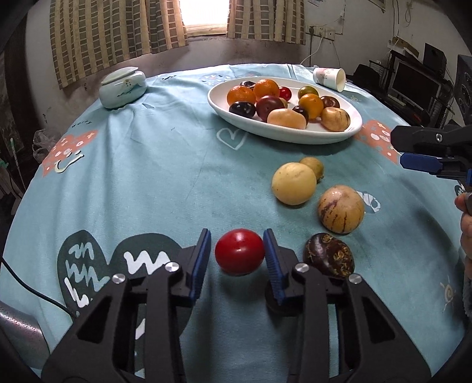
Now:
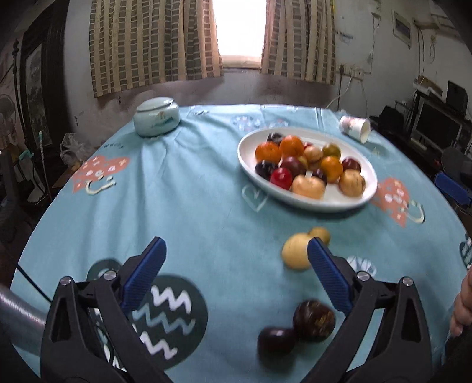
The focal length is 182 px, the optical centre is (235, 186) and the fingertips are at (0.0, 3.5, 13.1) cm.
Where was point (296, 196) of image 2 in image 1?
[278, 127]
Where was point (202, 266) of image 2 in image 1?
[181, 216]
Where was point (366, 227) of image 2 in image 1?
[358, 161]
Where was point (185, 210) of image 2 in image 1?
[157, 162]
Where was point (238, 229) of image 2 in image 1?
[218, 171]
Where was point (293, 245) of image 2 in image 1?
[284, 173]
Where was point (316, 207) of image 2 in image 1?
[301, 138]
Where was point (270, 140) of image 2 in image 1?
[242, 85]
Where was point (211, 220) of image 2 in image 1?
[186, 167]
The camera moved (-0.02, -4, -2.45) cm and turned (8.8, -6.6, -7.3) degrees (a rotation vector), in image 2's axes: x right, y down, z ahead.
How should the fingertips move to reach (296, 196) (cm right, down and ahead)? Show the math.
Match in image 1: (278, 127)
Lens distortion: too large to triangulate
Depth by eye ≈ 20.6 cm
Right of the camera ≈ 7.2 cm
Down from the camera ≈ 1.1 cm
From the fingertips = (right, down, depth) - fingertips = (7.2, 1.1, 20.6) - (0.0, 3.5, 13.1) = (7.2, -2.4, 7.5) cm
Between the fingers? no
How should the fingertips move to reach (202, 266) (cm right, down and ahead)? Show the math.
Match in image 1: (181, 216)
Lens distortion: too large to triangulate
Depth by eye ≈ 17.5 cm
Right of the camera ≈ -3.5 cm
Down from the camera ≈ 8.4 cm
From the fingertips = (right, down, depth) - fingertips = (-3.5, 8.4, 17.5) - (0.0, 3.5, 13.1) = (-3.5, 4.9, 4.4) cm
Between the fingers? no
